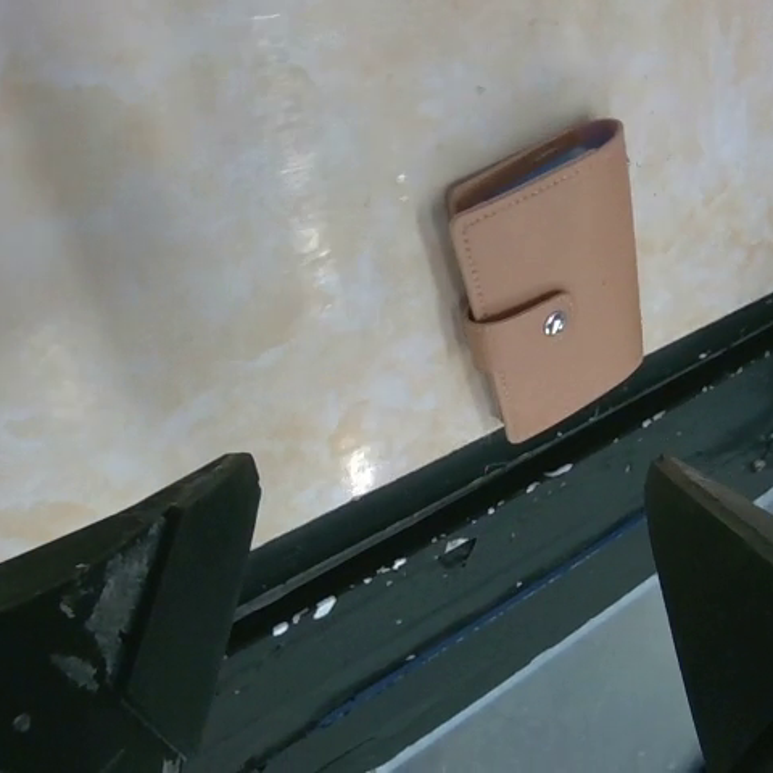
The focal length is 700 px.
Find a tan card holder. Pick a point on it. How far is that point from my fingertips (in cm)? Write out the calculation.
Where the fingertips would meet: at (446, 477), depth ≈ 14.9 cm
Tan card holder: at (541, 210), depth ≈ 23.4 cm
Forward = object depth - fingertip depth = 23.4 - 14.9 = 8.5 cm
Right of the fingertips ≈ 3.2 cm
Down from the fingertips ≈ -7.9 cm
Distance = sqrt(forward^2 + right^2 + down^2) = sqrt(8.5^2 + 3.2^2 + (-7.9)^2) = 12.0 cm
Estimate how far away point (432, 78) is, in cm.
21.2
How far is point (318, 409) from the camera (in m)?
0.24
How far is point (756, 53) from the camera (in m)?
0.29
